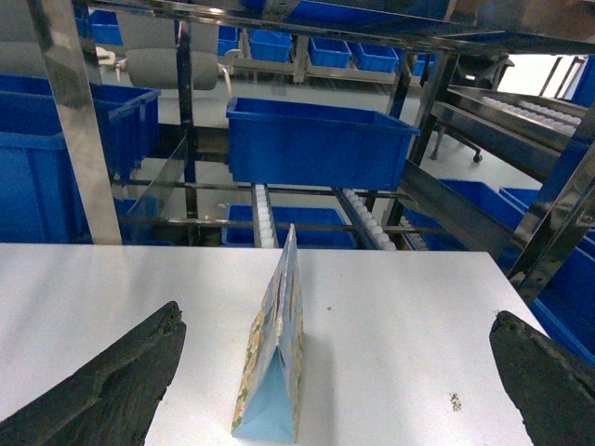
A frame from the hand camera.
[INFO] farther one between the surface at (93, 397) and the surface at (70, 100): the surface at (70, 100)
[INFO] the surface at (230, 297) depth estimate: 44.7 cm
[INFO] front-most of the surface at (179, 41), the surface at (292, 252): the surface at (292, 252)
